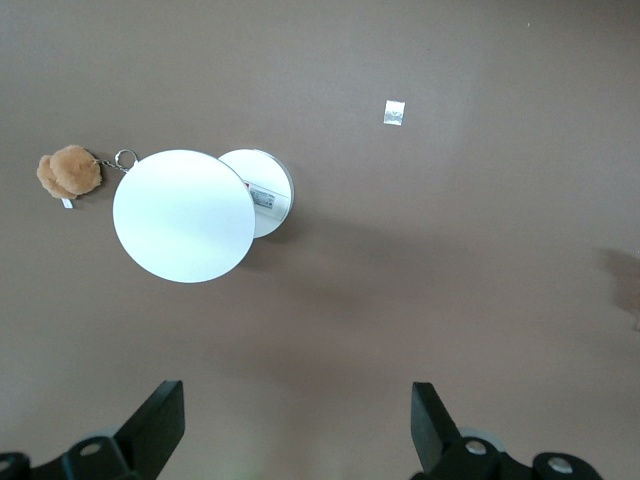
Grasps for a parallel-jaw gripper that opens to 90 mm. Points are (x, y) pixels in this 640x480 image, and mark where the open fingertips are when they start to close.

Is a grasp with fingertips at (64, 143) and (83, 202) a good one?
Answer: Yes

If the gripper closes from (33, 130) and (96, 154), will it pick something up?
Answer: No

